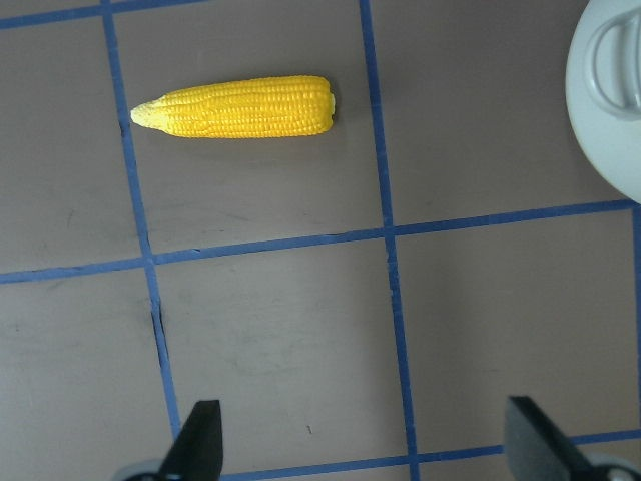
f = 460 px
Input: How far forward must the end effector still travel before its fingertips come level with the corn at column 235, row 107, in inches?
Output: 10.0in
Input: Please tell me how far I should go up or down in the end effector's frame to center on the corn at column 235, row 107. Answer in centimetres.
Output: 14.7cm up
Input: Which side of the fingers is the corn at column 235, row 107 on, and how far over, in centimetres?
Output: 8.8cm left
